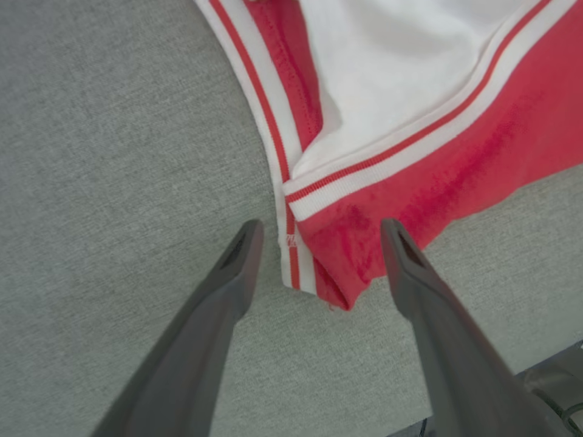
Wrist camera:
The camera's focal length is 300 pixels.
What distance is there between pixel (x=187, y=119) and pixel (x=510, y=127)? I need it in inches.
Approximately 5.6 in.

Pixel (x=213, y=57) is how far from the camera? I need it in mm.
Approximately 121 mm.

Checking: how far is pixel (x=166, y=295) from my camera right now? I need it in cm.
Approximately 14.7 cm.

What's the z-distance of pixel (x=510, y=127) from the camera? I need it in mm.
Approximately 123 mm.

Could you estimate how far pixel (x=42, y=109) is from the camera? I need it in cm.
Approximately 12.6 cm.

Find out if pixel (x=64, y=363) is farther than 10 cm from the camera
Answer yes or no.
Yes.

